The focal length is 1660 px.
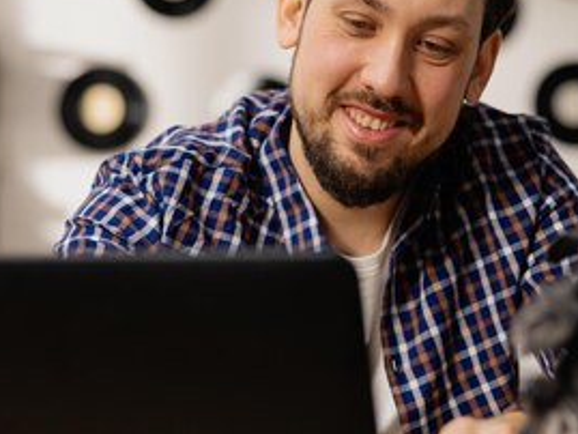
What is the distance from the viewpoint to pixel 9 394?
943 mm

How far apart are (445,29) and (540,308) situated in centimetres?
98

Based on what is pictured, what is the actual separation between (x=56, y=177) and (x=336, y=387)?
5914 millimetres

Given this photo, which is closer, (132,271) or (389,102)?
(132,271)

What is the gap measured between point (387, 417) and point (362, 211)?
10.0 inches

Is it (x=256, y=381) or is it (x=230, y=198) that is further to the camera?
(x=230, y=198)

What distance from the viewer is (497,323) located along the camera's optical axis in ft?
6.43

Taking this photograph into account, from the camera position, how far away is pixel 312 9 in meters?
1.93

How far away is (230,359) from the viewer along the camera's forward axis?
89 centimetres

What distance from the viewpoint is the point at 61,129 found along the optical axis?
672cm

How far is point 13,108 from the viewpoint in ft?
22.1

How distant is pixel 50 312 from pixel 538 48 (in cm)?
577

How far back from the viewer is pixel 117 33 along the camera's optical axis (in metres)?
6.71

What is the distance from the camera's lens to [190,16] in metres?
6.65

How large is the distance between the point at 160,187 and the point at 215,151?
12cm

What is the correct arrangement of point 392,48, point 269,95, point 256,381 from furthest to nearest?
1. point 269,95
2. point 392,48
3. point 256,381

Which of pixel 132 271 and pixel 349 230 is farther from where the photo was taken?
pixel 349 230

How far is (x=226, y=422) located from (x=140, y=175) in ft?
3.49

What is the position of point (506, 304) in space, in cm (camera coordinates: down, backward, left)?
(10, -197, -26)

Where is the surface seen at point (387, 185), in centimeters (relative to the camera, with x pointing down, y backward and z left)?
(-4, -195, -12)

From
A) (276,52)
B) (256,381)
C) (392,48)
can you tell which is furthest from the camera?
(276,52)

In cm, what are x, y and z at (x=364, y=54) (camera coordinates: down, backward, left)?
(-18, -185, -8)

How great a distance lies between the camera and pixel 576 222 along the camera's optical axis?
6.61 ft
